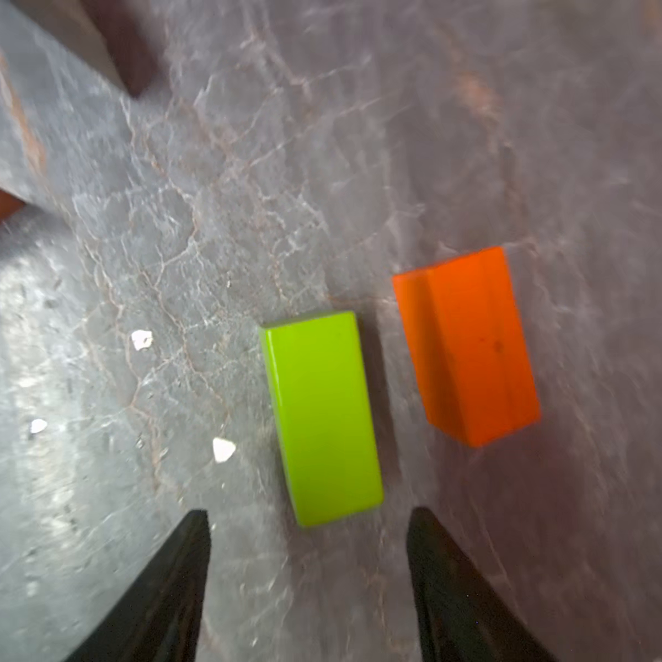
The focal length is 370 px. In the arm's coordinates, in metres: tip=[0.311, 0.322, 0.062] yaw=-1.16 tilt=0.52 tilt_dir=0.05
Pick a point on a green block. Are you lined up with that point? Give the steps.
Green block: pixel (323, 419)
Going straight down, the gripper lands at: (292, 497)
Gap right in the image ≈ 0.009 m
Gap up in the image ≈ 0.023 m
Image right, in the arm's axes = (cos(yaw), sin(yaw)) = (cos(-1.16), sin(-1.16)) = (0.399, -0.917)
Image up, in the arm's axes = (-sin(yaw), cos(yaw)) = (0.917, 0.399)
Move = gap right × image right + gap up × image up = 0.009 × (0.399, -0.917) + 0.023 × (0.917, 0.399) = (0.025, 0.001) m
Target = tip + move = (0.311, 0.322) + (0.025, 0.001) = (0.336, 0.323) m
Length of the move = √(0.025² + 0.001²) = 0.025 m
Lined up (within 0.02 m)? 0.025 ≥ 0.02, so no
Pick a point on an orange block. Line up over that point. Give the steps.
Orange block: pixel (469, 345)
Going straight down, the gripper lands at: (292, 497)
Gap right in the image ≈ 0.059 m
Gap up in the image ≈ 0.045 m
Image right, in the arm's axes = (cos(yaw), sin(yaw)) = (cos(-1.16), sin(-1.16)) = (0.399, -0.917)
Image up, in the arm's axes = (-sin(yaw), cos(yaw)) = (0.917, 0.399)
Move = gap right × image right + gap up × image up = 0.059 × (0.399, -0.917) + 0.045 × (0.917, 0.399) = (0.065, -0.036) m
Target = tip + move = (0.311, 0.322) + (0.065, -0.036) = (0.376, 0.286) m
Length of the move = √(0.065² + (-0.036)²) = 0.074 m
Lined up before the move (within 0.02 m)? 0.074 ≥ 0.02, so no
